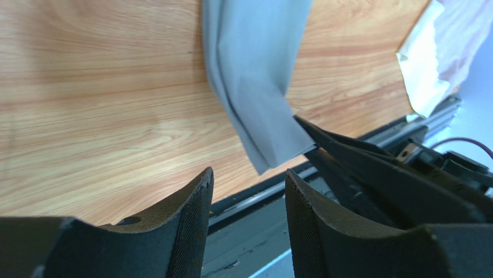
Query: How much approach distance remains between the fingertips and the cloth near <252, 28> in inches?
Result: 3.5 inches
